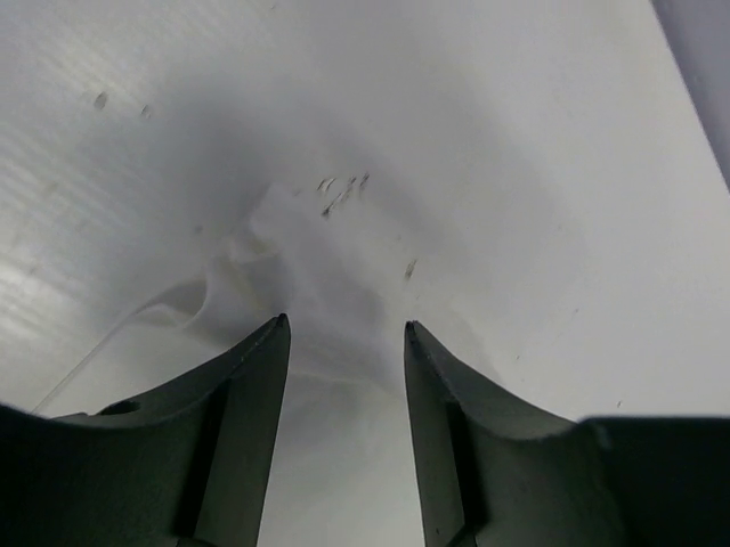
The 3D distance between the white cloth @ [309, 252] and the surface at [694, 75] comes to 8.7 inches.
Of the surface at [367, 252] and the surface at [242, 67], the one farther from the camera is the surface at [367, 252].
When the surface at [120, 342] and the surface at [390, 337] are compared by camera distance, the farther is the surface at [390, 337].
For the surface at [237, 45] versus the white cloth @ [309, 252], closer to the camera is the surface at [237, 45].
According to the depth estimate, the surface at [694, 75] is 9.0 inches from the camera.
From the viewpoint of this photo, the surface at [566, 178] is 8.7 inches away.
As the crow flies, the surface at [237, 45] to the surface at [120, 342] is 4.4 inches.
